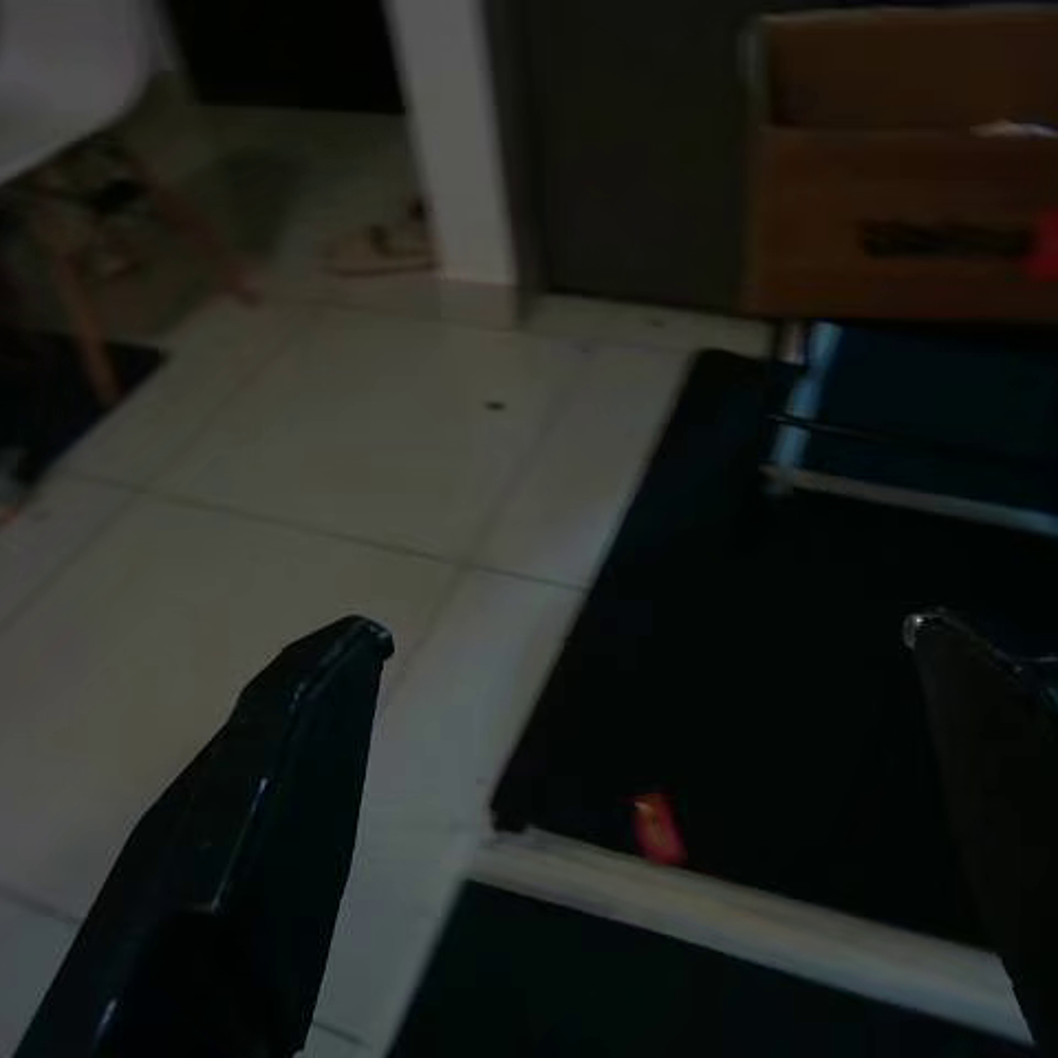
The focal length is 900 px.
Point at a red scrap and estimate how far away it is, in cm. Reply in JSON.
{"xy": [655, 825], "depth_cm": 91.2}
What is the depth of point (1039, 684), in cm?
8.2
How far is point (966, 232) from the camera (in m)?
0.768
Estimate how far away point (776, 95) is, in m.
0.974
